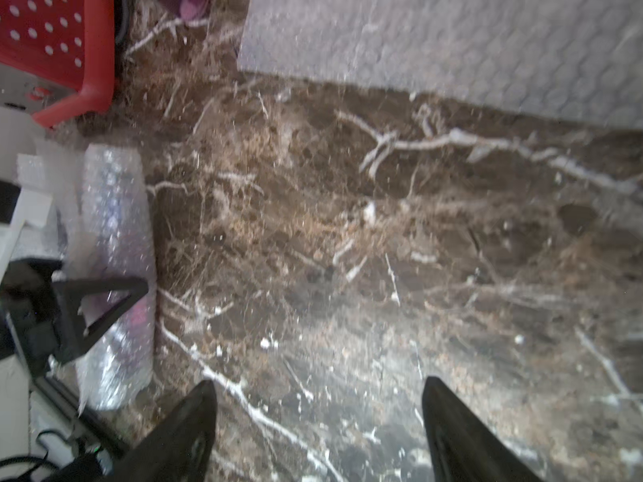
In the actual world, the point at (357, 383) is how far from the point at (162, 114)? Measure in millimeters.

328 millimetres

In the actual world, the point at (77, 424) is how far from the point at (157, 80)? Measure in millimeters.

493 millimetres

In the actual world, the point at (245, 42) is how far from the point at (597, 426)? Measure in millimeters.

351 millimetres

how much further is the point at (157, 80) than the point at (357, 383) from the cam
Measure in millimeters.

95 millimetres

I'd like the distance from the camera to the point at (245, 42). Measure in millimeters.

241 millimetres

